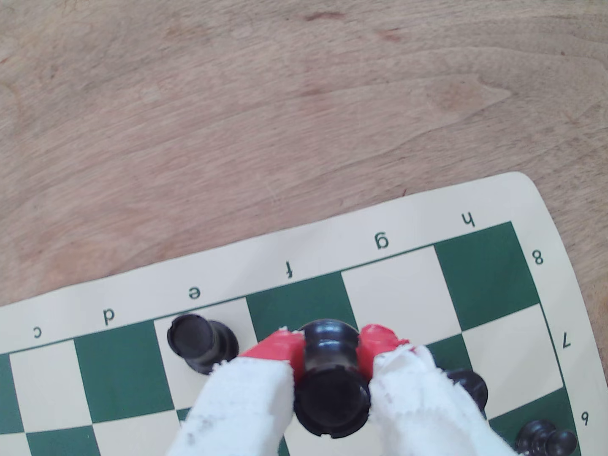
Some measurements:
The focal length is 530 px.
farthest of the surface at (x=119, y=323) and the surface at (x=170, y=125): the surface at (x=170, y=125)
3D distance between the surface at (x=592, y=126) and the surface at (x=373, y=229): 13 cm
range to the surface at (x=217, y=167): 22 cm
